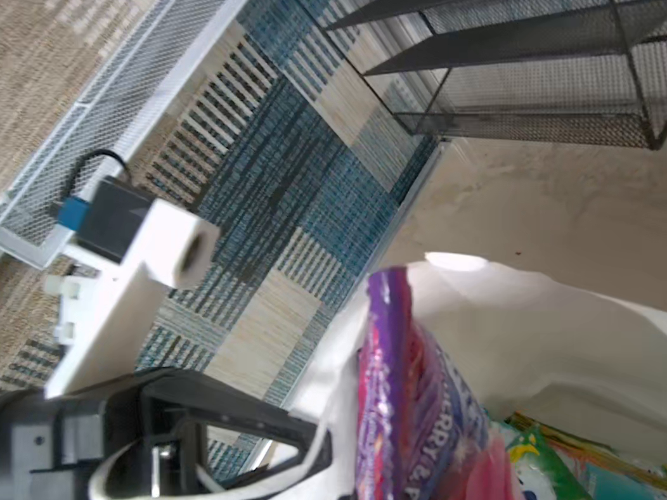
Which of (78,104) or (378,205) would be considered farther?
(378,205)

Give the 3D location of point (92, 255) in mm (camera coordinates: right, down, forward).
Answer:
(-98, 3, 187)

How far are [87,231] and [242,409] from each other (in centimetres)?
9.4

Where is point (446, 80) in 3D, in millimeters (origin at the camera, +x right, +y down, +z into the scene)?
(170, -232, 634)

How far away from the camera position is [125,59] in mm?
486

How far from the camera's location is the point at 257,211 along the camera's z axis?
62.7cm

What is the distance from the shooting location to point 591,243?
426 millimetres

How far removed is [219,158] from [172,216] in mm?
421

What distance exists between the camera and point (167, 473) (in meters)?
0.17

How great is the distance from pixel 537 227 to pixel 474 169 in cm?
15.6

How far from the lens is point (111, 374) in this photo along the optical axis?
0.20 m

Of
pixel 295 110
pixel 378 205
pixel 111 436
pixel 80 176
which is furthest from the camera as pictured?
pixel 378 205

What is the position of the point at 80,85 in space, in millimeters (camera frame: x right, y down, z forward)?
(-268, -164, 500)

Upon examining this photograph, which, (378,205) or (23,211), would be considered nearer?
(23,211)

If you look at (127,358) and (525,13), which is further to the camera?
(525,13)

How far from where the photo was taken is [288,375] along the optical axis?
703 mm

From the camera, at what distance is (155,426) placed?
17.1cm

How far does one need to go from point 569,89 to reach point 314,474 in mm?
561

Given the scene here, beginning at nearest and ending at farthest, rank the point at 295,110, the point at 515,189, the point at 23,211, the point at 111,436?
1. the point at 111,436
2. the point at 23,211
3. the point at 515,189
4. the point at 295,110

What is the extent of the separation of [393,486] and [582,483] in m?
0.25

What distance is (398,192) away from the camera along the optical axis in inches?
29.73

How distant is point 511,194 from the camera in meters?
0.54

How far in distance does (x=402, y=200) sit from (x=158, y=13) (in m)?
0.44
